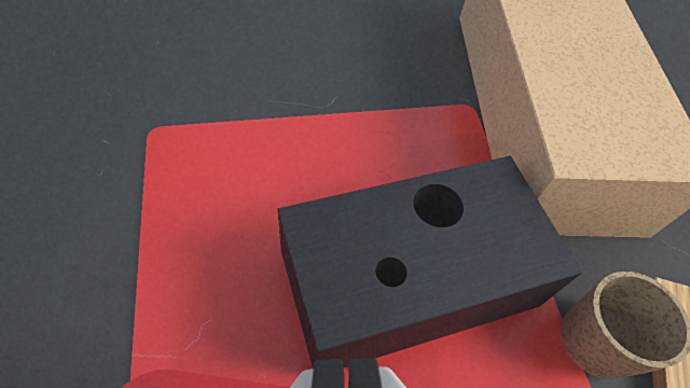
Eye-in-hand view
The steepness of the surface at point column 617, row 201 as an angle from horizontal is 90°.
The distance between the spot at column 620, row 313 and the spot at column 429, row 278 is 12.2cm.
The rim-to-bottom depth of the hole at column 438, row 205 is 2.9cm.
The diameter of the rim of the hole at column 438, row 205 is 2.6cm.
